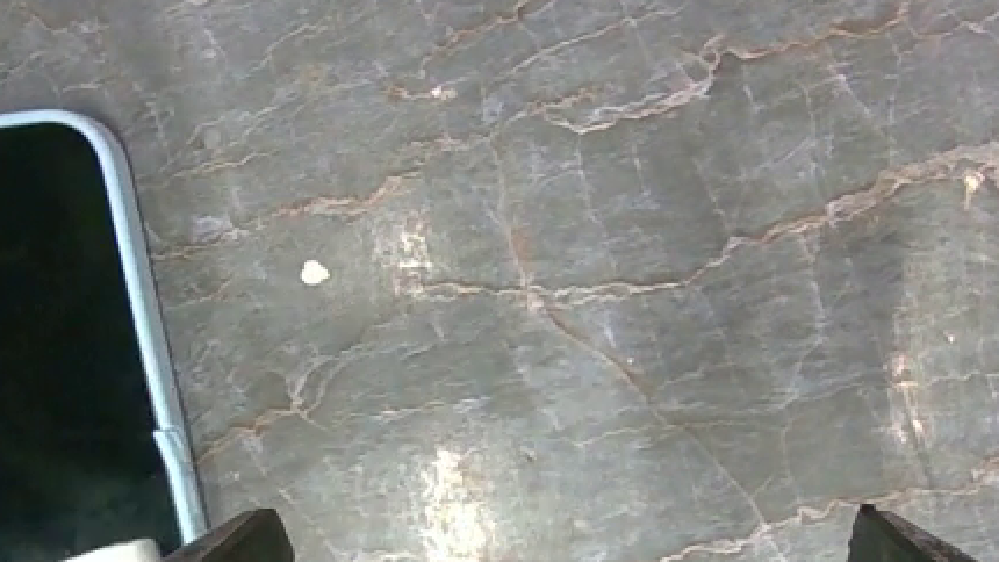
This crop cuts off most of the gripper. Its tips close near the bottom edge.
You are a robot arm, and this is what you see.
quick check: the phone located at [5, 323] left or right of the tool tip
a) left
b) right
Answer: a)
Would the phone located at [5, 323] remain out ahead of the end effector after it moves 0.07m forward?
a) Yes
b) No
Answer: a)
